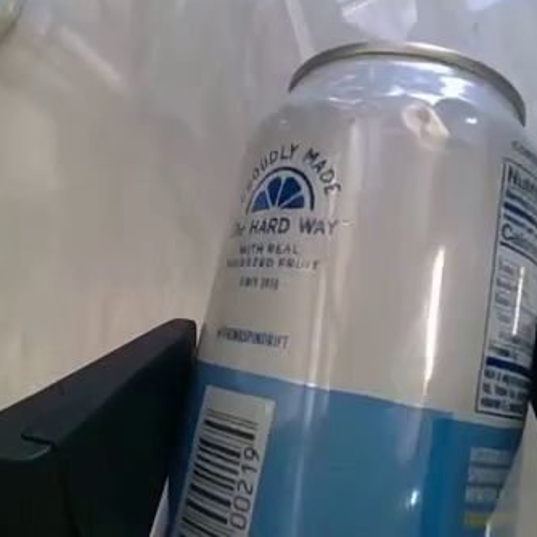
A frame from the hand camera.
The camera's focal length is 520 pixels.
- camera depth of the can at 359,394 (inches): 3.0
